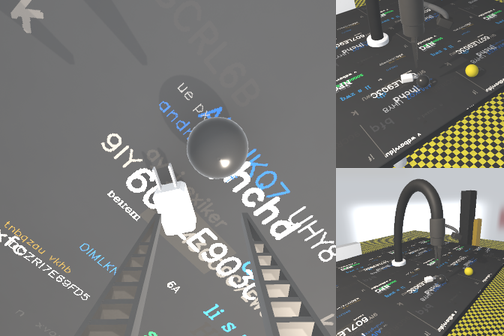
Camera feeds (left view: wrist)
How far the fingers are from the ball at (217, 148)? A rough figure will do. 2 inches, roughly.
